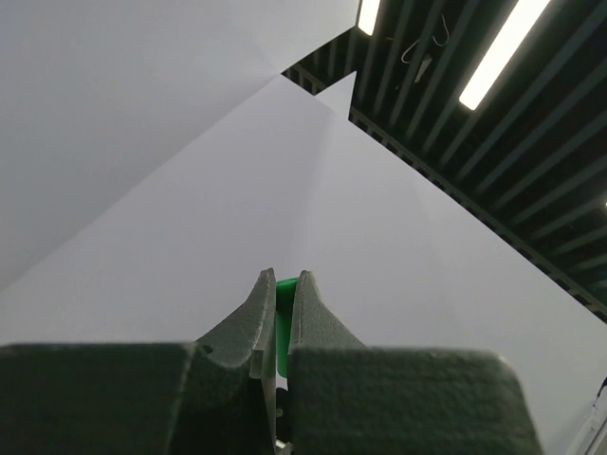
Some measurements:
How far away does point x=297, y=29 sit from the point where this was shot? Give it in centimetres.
86.7 centimetres.
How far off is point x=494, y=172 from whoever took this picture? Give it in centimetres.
208.3 centimetres.
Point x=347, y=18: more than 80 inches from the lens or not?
No.
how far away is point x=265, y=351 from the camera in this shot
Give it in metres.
0.077 metres.
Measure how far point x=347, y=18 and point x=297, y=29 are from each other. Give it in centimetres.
19.5 centimetres.
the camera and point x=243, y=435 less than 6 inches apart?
Yes.
